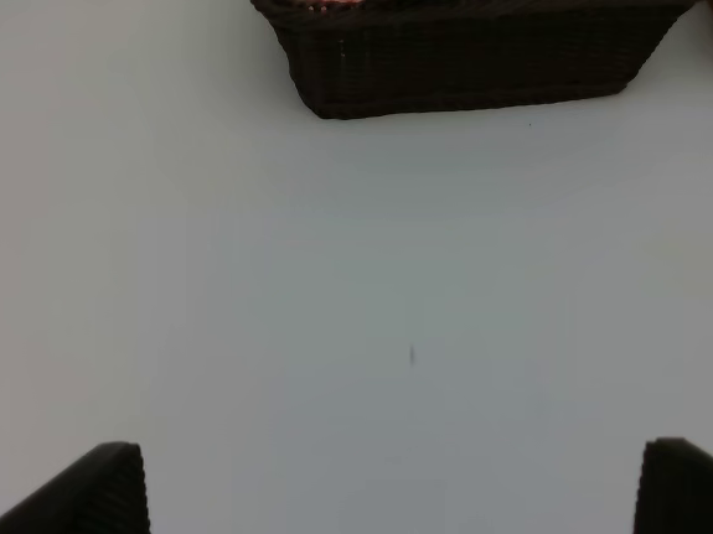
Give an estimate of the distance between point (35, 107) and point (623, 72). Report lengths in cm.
39.9

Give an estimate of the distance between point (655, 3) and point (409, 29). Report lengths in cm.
14.5

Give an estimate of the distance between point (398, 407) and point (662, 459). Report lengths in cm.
28.7

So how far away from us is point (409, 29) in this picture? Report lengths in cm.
45.2

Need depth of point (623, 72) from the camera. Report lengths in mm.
515

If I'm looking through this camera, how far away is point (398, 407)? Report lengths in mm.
393

